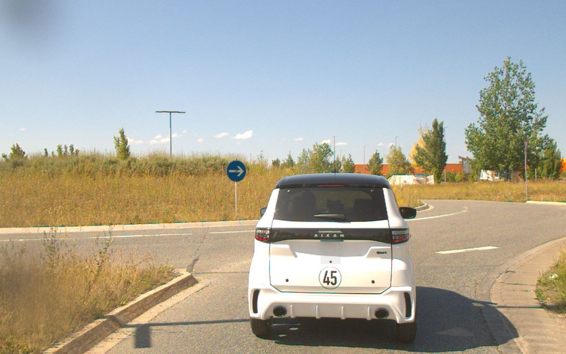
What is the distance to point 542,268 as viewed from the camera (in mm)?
9540

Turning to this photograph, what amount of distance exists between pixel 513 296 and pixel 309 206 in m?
3.51

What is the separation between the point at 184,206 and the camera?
742 inches

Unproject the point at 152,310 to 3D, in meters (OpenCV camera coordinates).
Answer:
(-1.39, 1.36, 6.74)

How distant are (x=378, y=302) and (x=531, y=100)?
176ft

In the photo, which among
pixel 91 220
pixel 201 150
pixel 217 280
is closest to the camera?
pixel 217 280

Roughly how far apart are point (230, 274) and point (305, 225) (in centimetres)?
381

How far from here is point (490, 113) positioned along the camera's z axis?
5601 centimetres

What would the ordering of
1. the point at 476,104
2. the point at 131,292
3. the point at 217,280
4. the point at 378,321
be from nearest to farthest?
the point at 378,321
the point at 131,292
the point at 217,280
the point at 476,104

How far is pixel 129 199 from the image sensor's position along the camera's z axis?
19.4 meters

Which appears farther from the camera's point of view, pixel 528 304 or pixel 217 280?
pixel 217 280

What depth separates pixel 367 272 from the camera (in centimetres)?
540

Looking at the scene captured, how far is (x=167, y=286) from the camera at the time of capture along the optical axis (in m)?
7.62

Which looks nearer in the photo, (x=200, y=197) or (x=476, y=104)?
(x=200, y=197)

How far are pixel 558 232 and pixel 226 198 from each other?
370 inches

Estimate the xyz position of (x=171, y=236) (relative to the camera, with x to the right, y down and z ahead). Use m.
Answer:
(-2.48, 1.26, 14.06)

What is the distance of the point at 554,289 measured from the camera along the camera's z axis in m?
7.99

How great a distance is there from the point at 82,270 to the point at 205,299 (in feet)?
4.94

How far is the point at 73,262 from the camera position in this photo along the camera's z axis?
7.24 metres

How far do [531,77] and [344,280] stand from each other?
179 ft

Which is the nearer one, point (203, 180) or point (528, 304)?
point (528, 304)

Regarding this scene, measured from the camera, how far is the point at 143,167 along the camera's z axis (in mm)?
23215

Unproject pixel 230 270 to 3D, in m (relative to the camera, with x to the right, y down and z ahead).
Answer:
(-0.79, 1.33, 9.49)
